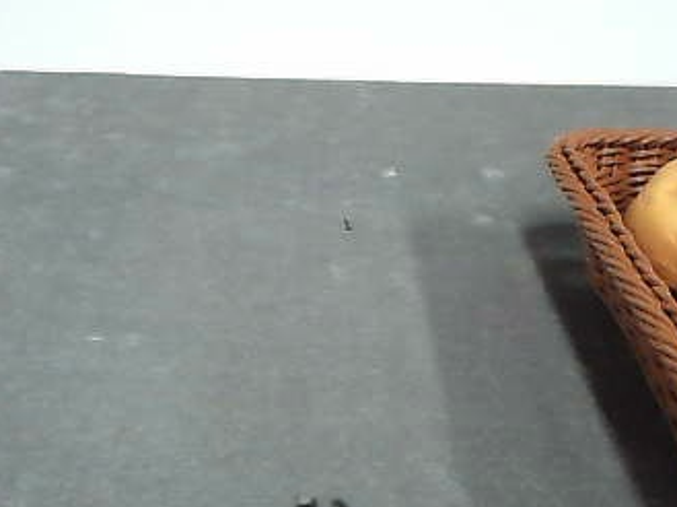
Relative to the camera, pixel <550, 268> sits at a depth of 47 centimeters.
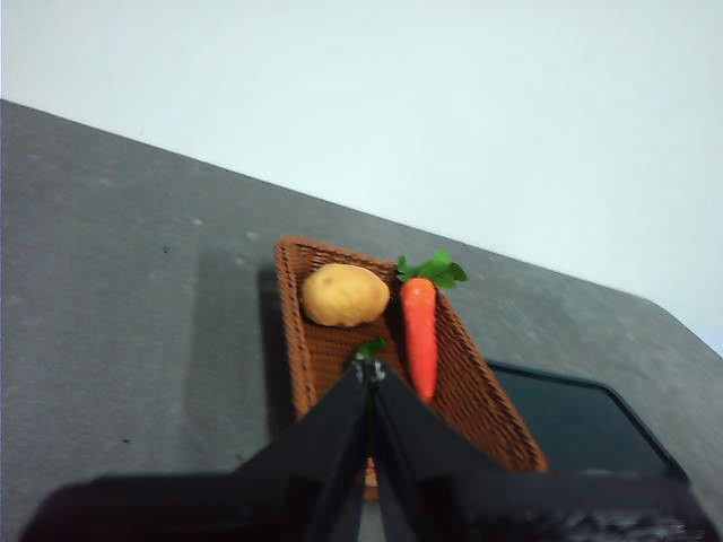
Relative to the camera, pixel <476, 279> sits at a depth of 83 centimeters.
